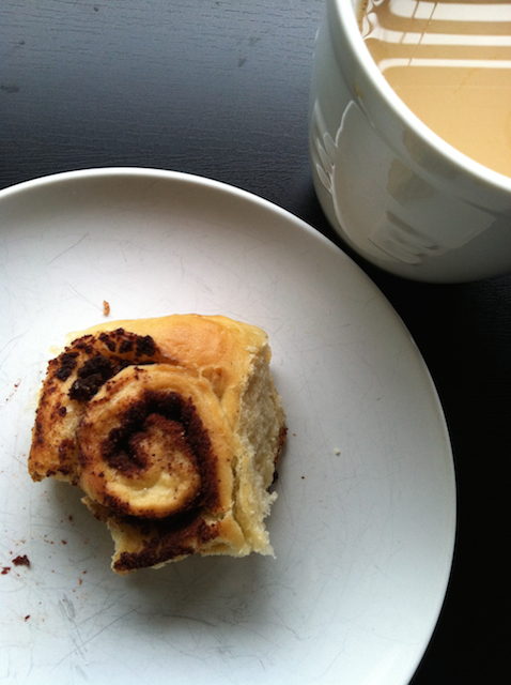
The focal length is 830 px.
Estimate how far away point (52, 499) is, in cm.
28.9
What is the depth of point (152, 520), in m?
0.262
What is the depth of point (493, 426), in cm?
31.2
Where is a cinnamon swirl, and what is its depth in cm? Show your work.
Position in the image: (166, 435)
Edge pixels: (87, 332), (260, 552)
Apparent size = sqrt((260 - 87)^2 + (552 - 332)^2) = 280 px
Physical size ≈ 9.0 cm
Depth = focal length * physical size / apparent size = 830 * 9.0 / 280 = 26.7 cm
